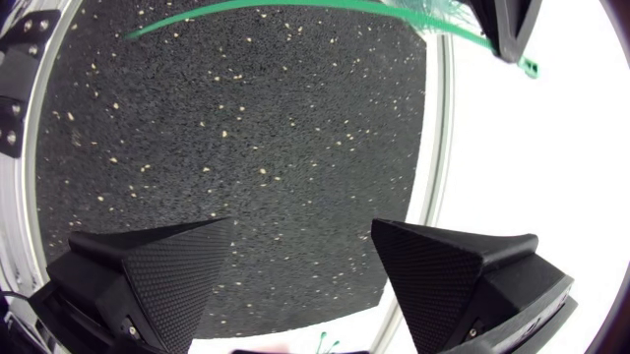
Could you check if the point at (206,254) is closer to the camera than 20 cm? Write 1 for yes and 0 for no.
1
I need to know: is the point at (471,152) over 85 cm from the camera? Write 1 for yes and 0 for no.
0
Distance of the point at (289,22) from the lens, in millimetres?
238 mm
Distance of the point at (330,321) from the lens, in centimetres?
35.3 cm
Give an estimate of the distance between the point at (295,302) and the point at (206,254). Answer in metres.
0.266 m
